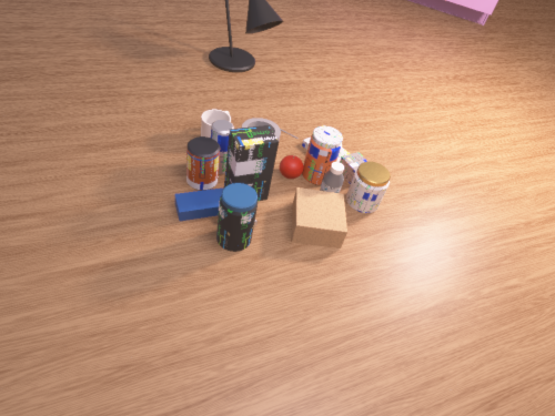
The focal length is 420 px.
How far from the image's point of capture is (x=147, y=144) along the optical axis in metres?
1.10

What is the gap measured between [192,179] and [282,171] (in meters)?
0.23

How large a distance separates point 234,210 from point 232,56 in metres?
0.84

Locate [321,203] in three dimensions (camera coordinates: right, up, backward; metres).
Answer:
(0.101, 0.011, -0.964)

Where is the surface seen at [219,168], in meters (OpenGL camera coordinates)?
(-0.143, 0.099, -1.045)

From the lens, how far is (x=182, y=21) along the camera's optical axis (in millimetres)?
1630

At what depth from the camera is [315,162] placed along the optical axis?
40.98 inches

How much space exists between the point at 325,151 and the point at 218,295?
42.3 cm

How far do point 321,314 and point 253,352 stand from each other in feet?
0.51

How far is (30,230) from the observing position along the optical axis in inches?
34.14

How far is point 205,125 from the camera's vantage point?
1.07 m

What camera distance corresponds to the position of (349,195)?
41.23 inches

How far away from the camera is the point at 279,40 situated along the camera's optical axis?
165.6 cm

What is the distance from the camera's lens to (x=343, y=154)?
1.17 meters

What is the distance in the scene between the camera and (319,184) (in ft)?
3.57

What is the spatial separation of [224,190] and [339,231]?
0.27 metres

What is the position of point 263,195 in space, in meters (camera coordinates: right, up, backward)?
(-0.033, 0.030, -1.013)
